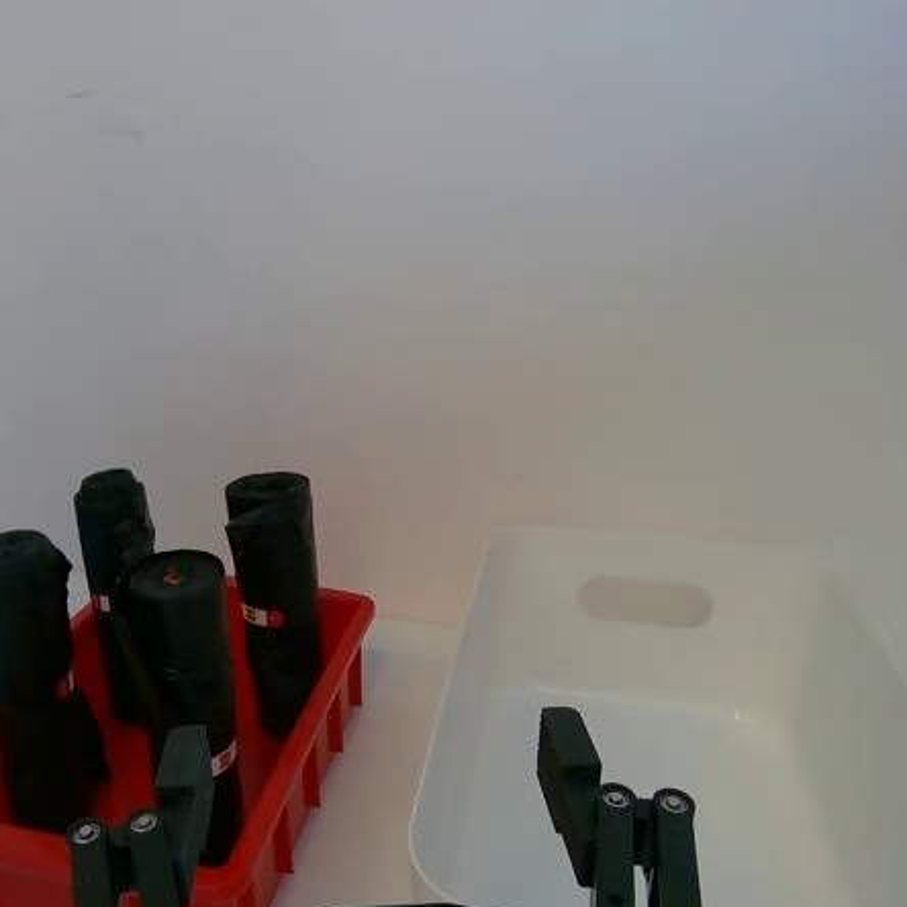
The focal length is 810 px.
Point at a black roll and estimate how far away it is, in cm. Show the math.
Pixel: (270, 509)
Edges: (243, 607), (316, 601)
Span in the image = sqrt((316 - 243)**2 + (607 - 601)**2) = 73 px
Real span ~ 4.1 cm
Depth = focal length * real span / span in the image = 810 * 4.1 / 73 = 45.5 cm
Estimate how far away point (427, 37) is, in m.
0.463
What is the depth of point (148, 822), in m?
0.144
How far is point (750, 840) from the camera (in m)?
0.409
